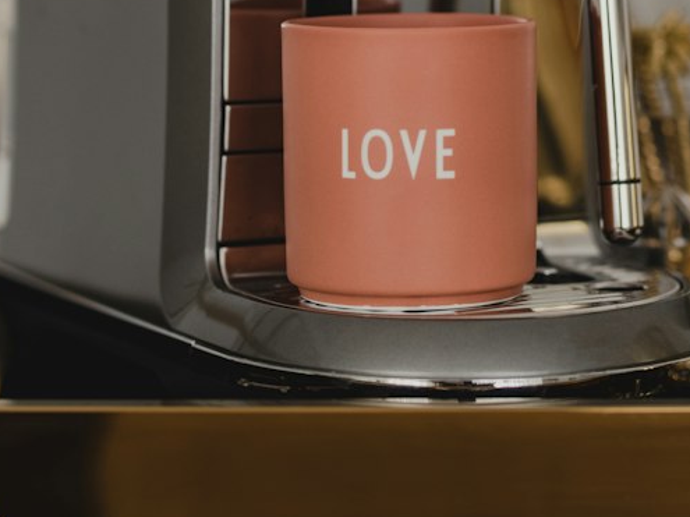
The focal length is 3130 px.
Depth estimate for the pink ceramic mug at <409, 158>, please. Answer in a sentence.
Judging by eye, the pink ceramic mug at <409, 158> is 100.6 cm from the camera.
Depth estimate for the espresso machine drip tray at <495, 339>, please. Answer in a sentence.
Judging by eye, the espresso machine drip tray at <495, 339> is 99.8 cm from the camera.
Depth estimate for pixel <148, 464>, please. Answer in a sentence.
Judging by eye, pixel <148, 464> is 99.5 cm from the camera.
